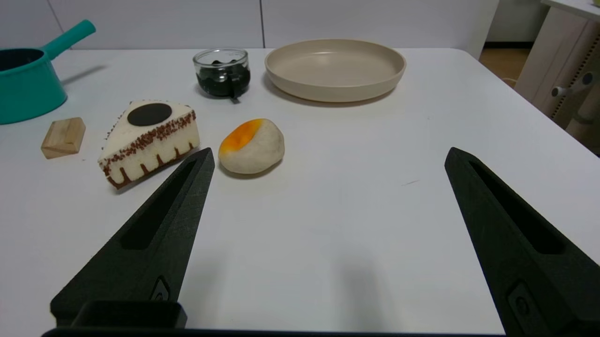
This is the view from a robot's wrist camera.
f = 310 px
Planning a pinch grasp: is the cake wedge narrower than the 40 millimeters finger gap? (yes/no) Answer: No
The brown plate or the cake wedge: which one is farther away from the camera? Answer: The brown plate
